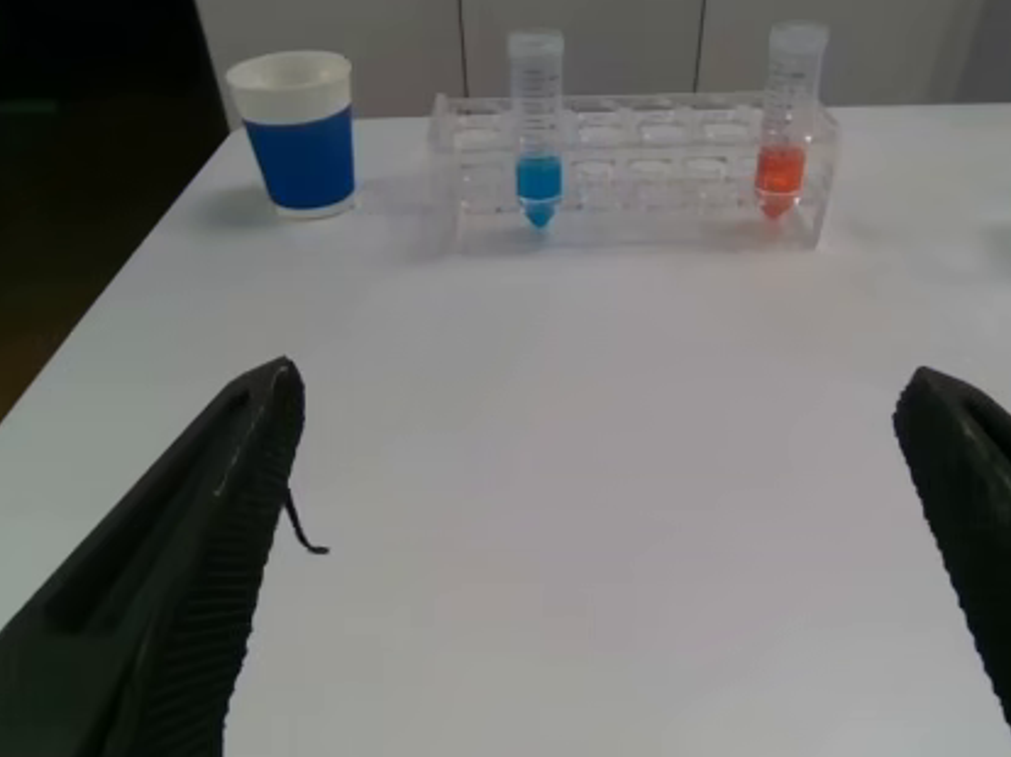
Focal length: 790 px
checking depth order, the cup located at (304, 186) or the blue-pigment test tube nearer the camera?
The blue-pigment test tube.
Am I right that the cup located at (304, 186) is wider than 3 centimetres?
Yes.
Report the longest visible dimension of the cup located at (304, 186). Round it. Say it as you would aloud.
Eleven centimetres.
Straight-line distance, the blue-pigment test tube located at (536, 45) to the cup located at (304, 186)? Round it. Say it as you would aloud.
Eighteen centimetres.
